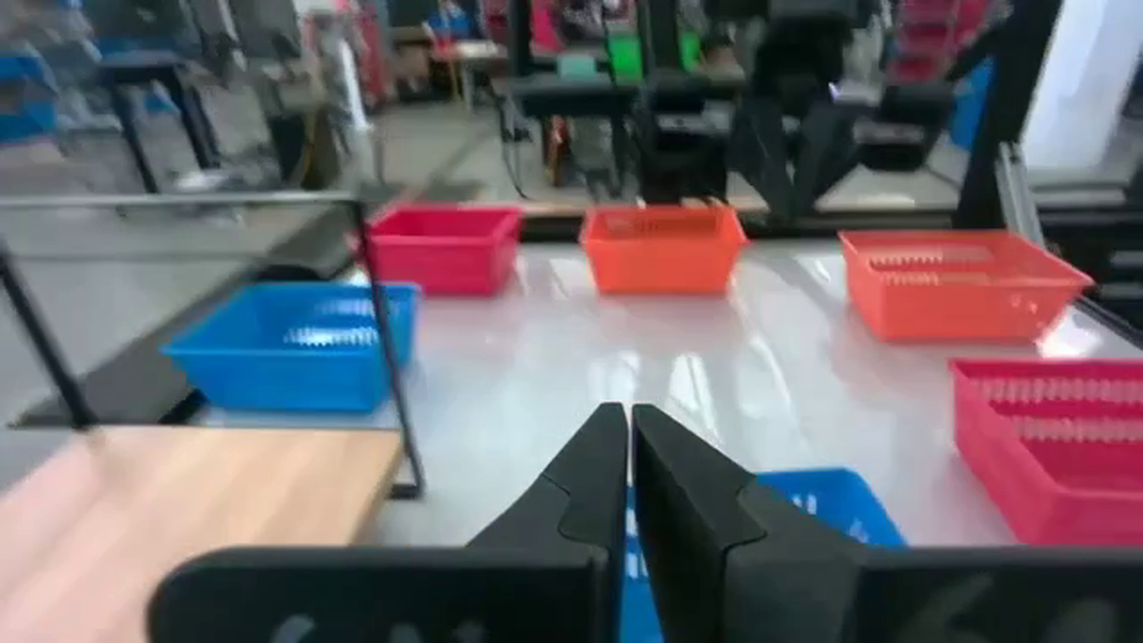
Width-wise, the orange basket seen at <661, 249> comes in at 13.9 centimeters.
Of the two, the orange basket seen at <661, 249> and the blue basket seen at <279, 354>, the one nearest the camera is the blue basket.
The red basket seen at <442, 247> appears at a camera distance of 55.0 centimeters.
